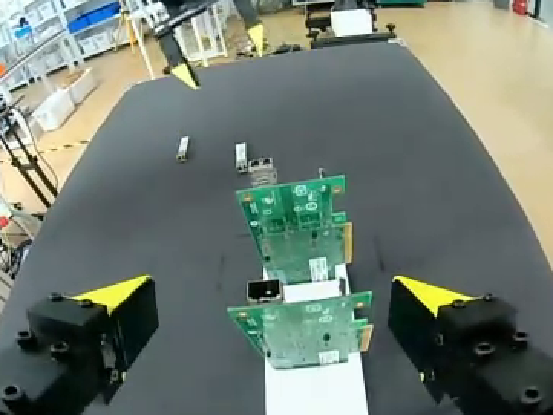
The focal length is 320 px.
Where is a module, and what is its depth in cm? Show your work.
Position in the image: (302, 239)
Edges: (255, 239), (349, 225)
Size in the image = √((349 − 255)² + (239 − 225)²) = 95 px
Actual size ≈ 6.5 cm
Distance from the camera = focal length × actual size / size in the image = 320 × 6.5 / 95 = 21.9 cm
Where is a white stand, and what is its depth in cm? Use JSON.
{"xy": [316, 401], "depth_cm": 20.4}
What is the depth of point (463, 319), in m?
0.062
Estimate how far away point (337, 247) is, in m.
0.231
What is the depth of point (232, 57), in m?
2.615
